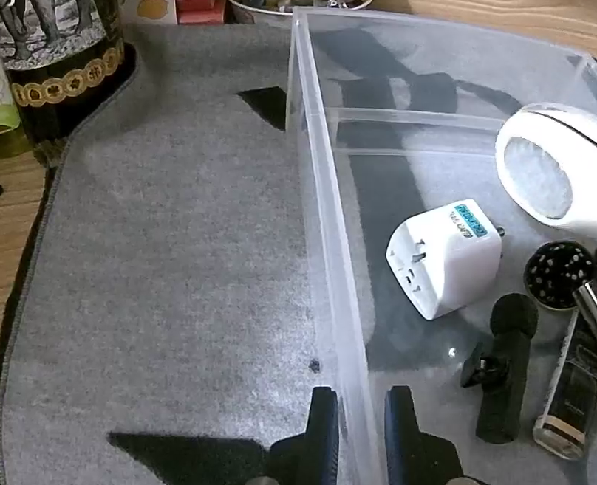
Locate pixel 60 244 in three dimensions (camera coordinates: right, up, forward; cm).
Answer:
(-11.4, 0.1, 19.6)

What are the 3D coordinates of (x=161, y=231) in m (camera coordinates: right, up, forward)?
(-0.063, 0.006, 0.202)

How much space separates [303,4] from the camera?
0.898 feet

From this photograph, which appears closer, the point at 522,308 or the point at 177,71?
the point at 522,308

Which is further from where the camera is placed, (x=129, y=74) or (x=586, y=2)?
(x=586, y=2)

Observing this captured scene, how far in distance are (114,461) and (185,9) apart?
253mm

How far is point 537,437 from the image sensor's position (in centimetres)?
14.2

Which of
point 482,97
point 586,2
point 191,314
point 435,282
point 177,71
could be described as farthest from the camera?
point 586,2

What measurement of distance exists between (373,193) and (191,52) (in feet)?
0.482

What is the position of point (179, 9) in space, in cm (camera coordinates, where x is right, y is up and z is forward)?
(-7.9, 14.9, 25.6)

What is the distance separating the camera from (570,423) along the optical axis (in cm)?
13.7

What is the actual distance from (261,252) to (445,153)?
0.122 m

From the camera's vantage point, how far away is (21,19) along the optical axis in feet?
0.533

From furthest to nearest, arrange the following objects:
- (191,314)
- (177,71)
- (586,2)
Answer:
(586,2) → (177,71) → (191,314)

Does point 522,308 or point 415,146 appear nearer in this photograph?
point 522,308

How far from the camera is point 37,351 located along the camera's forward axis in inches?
6.45

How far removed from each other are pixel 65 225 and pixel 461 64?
210 millimetres

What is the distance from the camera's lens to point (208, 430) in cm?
14.8

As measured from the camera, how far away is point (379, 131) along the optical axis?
0.240 m

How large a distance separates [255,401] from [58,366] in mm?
83

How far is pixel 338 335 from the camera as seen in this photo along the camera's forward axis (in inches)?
3.87

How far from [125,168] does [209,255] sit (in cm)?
7.4

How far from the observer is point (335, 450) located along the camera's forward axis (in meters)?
0.085
